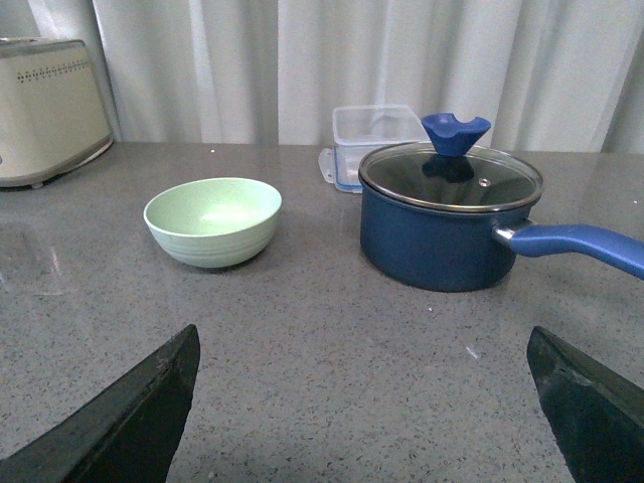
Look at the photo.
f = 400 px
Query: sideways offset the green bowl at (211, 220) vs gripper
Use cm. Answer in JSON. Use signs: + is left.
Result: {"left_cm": 13.5}
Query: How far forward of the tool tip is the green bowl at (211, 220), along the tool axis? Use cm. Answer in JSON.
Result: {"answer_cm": 33.5}
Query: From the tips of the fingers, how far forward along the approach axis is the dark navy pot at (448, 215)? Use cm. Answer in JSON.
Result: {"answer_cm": 21.5}
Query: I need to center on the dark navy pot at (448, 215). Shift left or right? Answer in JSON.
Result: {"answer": "right"}
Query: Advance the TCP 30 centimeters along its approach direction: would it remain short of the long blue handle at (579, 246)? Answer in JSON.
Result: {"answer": false}
